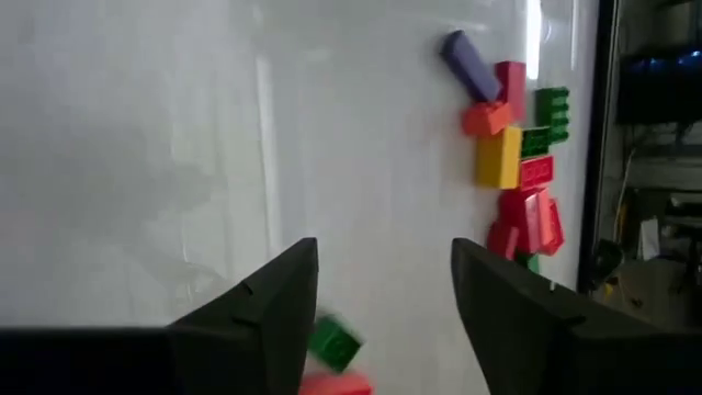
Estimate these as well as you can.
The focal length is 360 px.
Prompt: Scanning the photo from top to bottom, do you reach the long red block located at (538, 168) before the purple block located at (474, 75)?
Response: No.

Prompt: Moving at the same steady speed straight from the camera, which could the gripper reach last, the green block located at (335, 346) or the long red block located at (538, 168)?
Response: The long red block.

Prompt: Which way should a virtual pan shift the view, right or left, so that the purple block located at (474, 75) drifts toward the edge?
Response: Left.

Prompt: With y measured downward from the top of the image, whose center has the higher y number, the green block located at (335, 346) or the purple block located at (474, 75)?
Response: The green block.

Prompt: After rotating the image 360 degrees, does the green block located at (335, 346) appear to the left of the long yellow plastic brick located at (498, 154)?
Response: Yes.

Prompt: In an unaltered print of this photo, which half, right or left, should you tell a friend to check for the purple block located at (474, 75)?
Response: Right.

